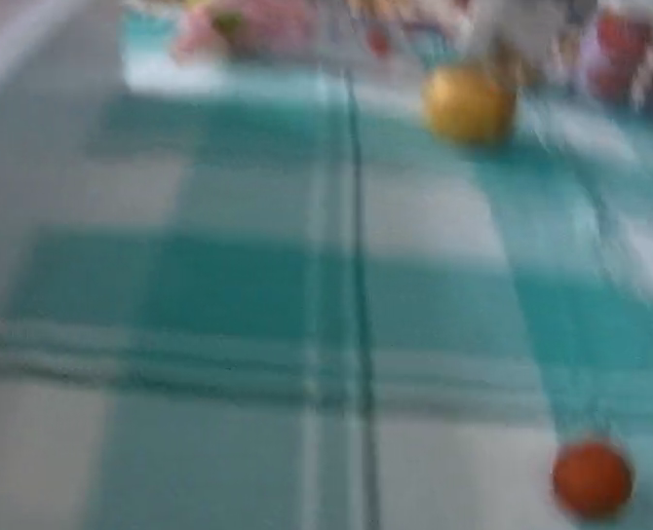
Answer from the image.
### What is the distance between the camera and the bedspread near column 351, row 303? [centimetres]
The camera is separated from the bedspread near column 351, row 303 by 27.0 centimeters.

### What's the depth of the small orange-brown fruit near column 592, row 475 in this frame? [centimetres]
Looking through the camera, the small orange-brown fruit near column 592, row 475 is about 18.7 centimeters away.

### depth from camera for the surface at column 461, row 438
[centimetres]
Judging by eye, the surface at column 461, row 438 is 22.0 centimeters from the camera.

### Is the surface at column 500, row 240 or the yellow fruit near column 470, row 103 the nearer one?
Of the yellow fruit near column 470, row 103 and the surface at column 500, row 240, the one nearer the lens is the surface at column 500, row 240.

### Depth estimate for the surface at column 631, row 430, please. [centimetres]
The image puts the surface at column 631, row 430 at a depth of 23.1 centimeters.

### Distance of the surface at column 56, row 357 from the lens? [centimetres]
The camera is separated from the surface at column 56, row 357 by 22.6 centimeters.

